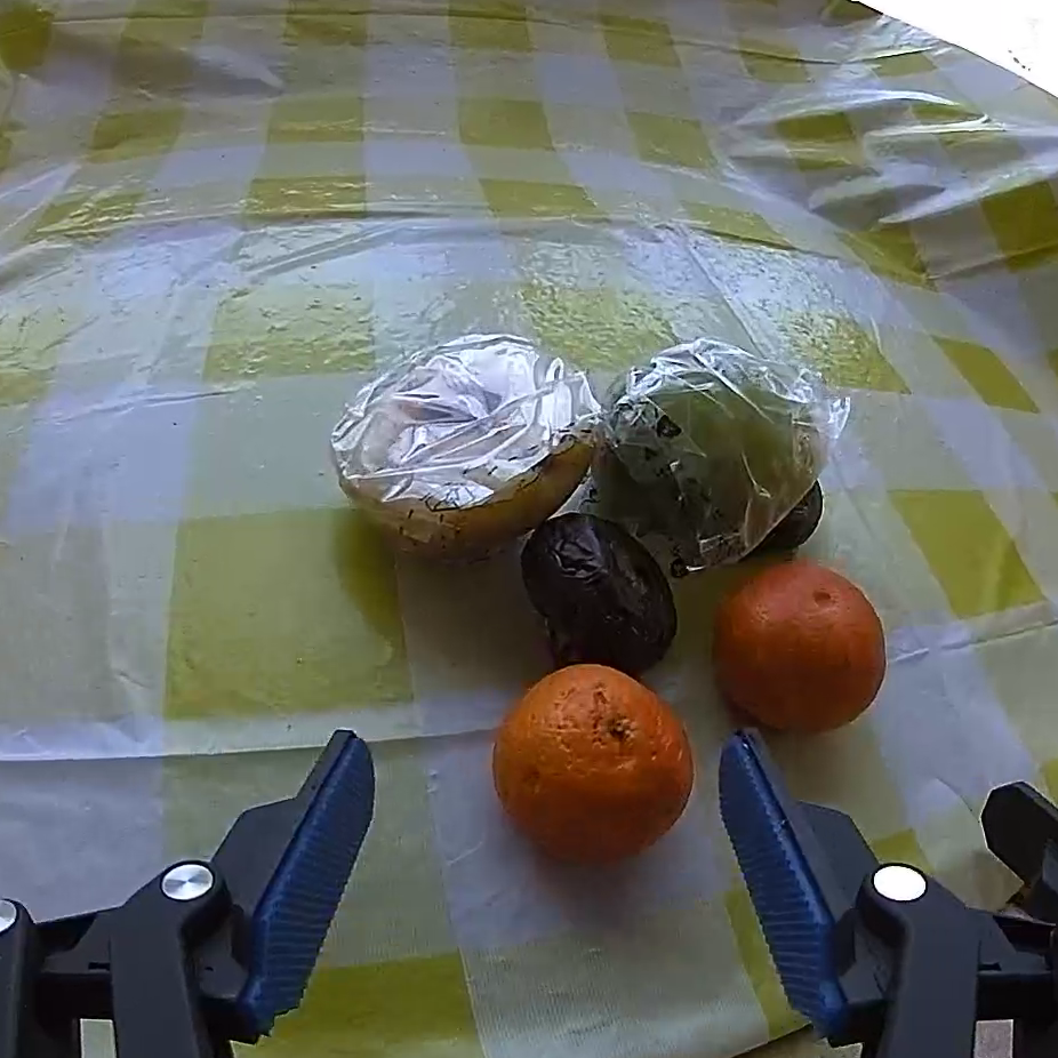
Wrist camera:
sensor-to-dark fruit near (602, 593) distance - 14.1 centimetres
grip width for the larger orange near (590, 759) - 3.7 centimetres
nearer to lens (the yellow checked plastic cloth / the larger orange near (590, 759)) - The larger orange
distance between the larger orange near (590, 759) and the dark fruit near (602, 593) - 3.6 centimetres
